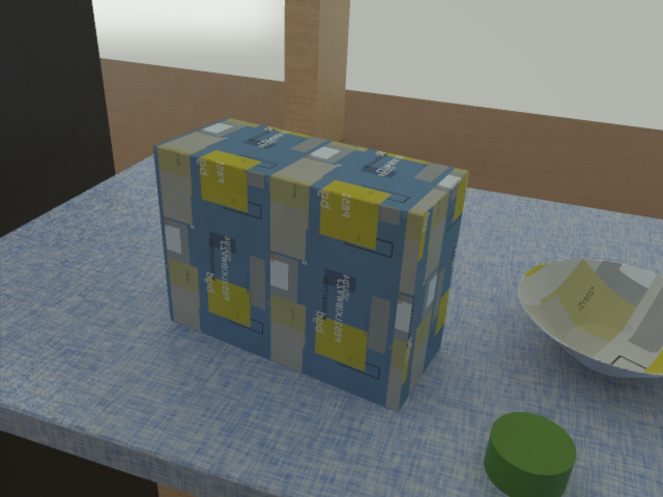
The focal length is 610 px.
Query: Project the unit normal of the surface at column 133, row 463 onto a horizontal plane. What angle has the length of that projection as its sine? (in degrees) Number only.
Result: 90
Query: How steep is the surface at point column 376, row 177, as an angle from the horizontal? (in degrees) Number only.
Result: 0
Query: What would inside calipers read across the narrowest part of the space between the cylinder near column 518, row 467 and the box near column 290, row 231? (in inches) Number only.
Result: 2.7
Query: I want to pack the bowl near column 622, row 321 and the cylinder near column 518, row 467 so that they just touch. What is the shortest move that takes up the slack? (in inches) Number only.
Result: 2.5
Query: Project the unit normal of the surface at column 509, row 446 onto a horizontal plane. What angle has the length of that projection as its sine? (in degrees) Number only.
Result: 0
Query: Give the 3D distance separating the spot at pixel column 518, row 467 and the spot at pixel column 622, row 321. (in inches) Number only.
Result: 9.6
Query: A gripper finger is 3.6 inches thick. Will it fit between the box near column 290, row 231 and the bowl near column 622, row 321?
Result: No.
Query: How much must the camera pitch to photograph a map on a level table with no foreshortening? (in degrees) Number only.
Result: 61
